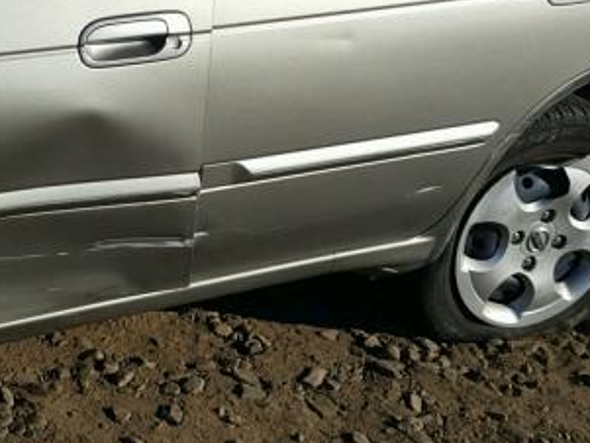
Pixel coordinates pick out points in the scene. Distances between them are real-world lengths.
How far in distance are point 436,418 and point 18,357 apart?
1.03 metres

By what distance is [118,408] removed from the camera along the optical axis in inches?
140

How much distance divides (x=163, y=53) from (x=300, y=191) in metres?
0.54

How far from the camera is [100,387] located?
143 inches

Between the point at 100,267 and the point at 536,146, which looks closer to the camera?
the point at 100,267

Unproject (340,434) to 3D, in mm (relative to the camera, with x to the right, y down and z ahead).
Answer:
(105, 498, 3566)

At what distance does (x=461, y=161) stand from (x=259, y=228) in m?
0.54

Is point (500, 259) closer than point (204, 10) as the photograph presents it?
No

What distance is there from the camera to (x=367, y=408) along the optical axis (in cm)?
369

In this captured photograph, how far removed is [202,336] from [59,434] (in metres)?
0.59

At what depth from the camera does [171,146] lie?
3.06 meters

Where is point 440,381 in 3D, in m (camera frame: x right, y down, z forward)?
(0.37, 0.40, 3.84)

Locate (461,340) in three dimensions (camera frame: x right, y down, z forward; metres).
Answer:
(0.44, 0.31, 4.00)

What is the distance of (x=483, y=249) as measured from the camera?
392cm

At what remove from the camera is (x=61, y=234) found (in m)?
3.03

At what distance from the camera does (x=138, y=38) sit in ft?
9.56

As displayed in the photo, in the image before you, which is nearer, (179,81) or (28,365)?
(179,81)

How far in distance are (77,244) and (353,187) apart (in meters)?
0.68

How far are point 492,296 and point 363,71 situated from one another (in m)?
0.98

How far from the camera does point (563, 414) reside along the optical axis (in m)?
3.76

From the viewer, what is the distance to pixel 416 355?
3.92 m
